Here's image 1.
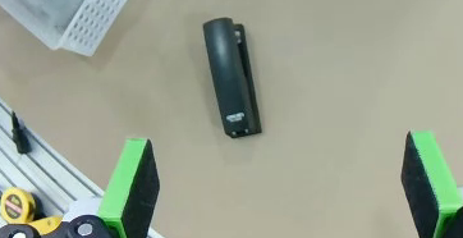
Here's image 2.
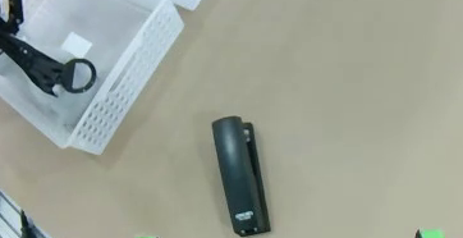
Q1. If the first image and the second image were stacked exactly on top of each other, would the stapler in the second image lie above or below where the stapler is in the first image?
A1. below

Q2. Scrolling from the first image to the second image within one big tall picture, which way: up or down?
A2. up

